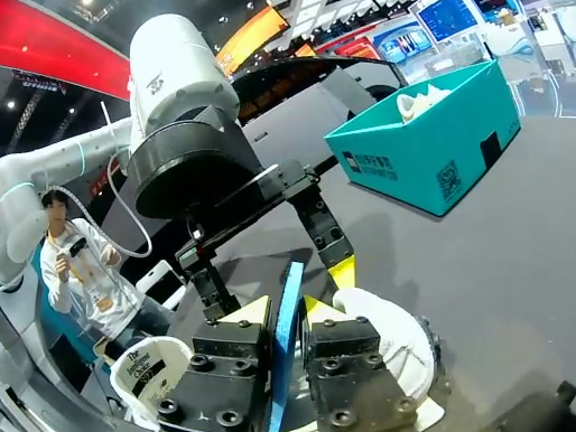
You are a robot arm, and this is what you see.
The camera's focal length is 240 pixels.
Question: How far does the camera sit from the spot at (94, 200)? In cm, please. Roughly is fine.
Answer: I'd say 246 cm.

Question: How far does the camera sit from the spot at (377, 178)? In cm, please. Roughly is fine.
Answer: I'd say 43 cm.

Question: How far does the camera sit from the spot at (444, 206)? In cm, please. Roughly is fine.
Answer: I'd say 28 cm.

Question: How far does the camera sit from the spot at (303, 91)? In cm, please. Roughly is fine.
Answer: I'd say 233 cm.

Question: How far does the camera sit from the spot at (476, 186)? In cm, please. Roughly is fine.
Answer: I'd say 27 cm.

